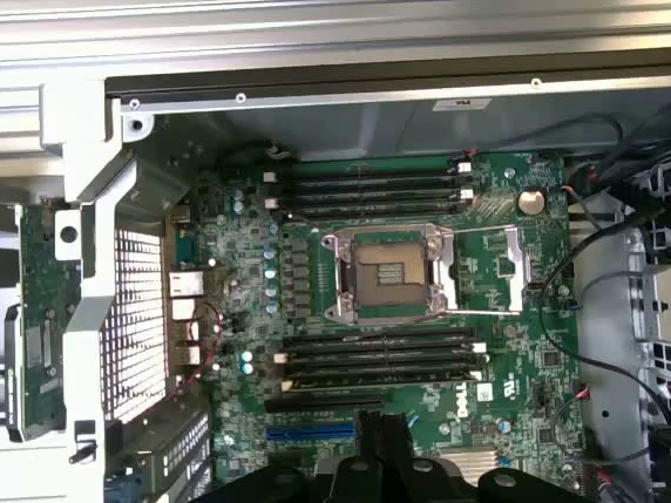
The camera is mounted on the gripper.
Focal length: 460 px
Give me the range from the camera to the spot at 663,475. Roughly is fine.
Approximately 30cm.
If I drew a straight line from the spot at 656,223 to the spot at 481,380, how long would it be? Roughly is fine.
Approximately 18cm.
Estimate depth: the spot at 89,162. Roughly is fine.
Approximately 22cm.
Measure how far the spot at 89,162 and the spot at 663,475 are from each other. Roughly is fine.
Approximately 39cm.
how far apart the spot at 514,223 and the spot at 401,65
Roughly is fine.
Approximately 19cm.
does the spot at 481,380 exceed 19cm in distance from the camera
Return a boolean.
True
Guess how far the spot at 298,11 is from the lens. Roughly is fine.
Approximately 39cm.
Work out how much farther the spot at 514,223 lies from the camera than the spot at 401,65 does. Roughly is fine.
Approximately 15cm.
